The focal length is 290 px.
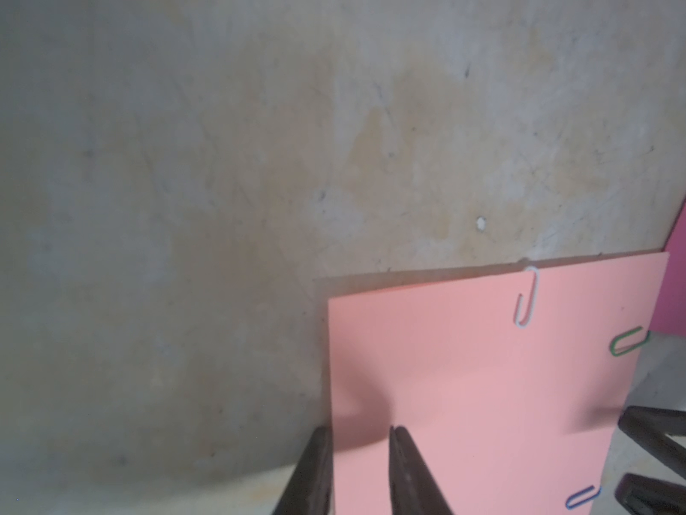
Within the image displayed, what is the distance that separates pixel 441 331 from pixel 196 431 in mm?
76

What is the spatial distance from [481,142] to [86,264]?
10.0 cm

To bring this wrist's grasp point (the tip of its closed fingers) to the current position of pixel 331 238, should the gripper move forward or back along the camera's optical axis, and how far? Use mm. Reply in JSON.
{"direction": "back", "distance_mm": 17}

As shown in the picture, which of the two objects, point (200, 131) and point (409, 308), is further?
point (409, 308)

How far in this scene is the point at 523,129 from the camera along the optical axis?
0.083 metres

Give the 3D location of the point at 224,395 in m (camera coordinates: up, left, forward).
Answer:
(-0.035, 0.032, 0.077)

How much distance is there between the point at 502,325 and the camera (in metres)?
0.099

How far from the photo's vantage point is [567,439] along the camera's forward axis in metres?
0.126

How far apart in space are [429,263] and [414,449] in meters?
0.049

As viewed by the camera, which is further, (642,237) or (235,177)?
(642,237)

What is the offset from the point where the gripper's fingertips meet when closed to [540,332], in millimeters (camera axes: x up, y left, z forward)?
(29, -71, 12)

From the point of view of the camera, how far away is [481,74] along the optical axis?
7.6cm

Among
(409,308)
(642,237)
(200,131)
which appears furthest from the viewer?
(642,237)

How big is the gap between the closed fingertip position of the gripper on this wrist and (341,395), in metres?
0.017

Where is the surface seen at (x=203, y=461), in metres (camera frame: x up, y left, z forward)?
(-0.054, 0.039, 0.079)

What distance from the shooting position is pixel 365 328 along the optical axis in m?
0.084

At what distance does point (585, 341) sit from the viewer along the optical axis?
0.371 ft

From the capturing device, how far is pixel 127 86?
0.191 ft

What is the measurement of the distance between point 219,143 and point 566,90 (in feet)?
0.317

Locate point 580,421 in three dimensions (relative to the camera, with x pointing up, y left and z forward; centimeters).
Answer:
(-7.0, -11.0, 12.5)

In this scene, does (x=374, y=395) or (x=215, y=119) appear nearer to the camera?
(x=215, y=119)

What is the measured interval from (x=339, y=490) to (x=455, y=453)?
0.153 ft

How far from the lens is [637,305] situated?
117 millimetres

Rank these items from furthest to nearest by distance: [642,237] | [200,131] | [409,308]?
1. [642,237]
2. [409,308]
3. [200,131]

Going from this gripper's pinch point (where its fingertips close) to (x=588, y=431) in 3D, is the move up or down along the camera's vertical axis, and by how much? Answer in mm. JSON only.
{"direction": "down", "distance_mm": 21}

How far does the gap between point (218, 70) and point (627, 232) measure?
0.466 feet

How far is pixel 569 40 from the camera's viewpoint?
8.1 centimetres
